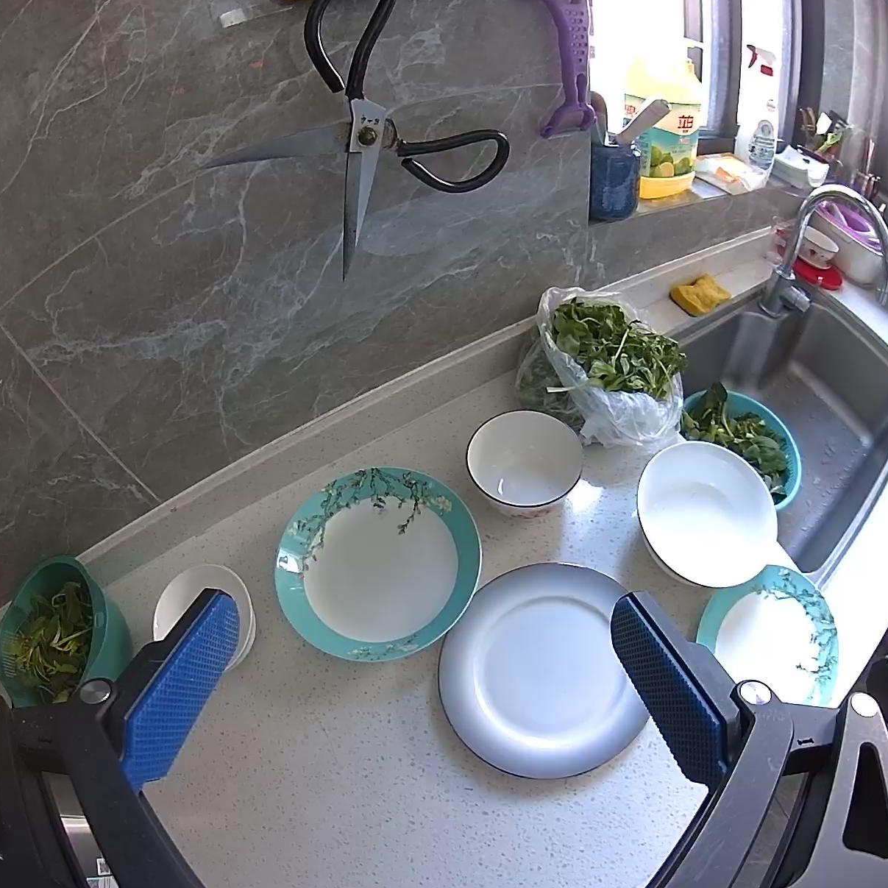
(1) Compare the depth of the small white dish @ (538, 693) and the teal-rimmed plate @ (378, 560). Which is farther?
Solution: The teal-rimmed plate
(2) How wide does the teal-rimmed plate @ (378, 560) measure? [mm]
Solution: 247 mm
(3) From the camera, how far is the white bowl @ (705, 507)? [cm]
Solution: 52.2 cm
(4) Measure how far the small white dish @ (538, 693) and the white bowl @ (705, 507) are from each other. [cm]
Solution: 32.4 cm
